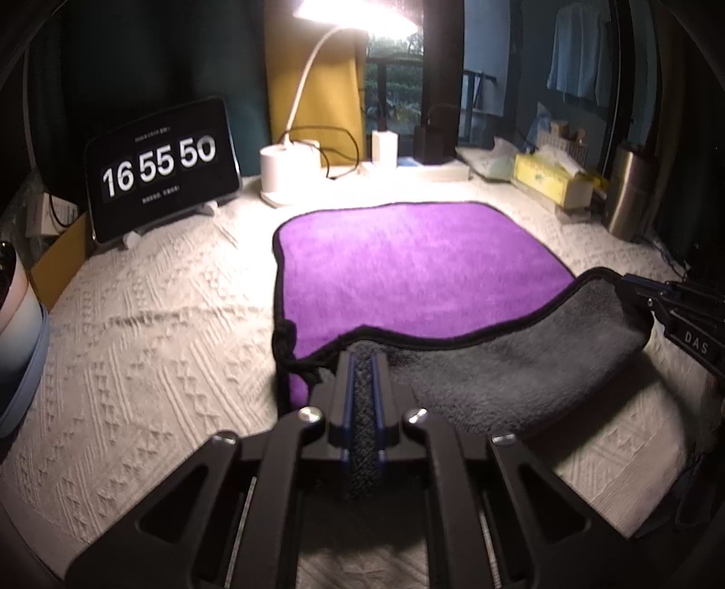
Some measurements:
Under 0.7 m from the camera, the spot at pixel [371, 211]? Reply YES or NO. YES
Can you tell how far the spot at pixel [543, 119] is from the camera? approx. 0.399 m
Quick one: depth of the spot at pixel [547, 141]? approx. 0.414 m
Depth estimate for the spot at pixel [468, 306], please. approx. 0.203 m
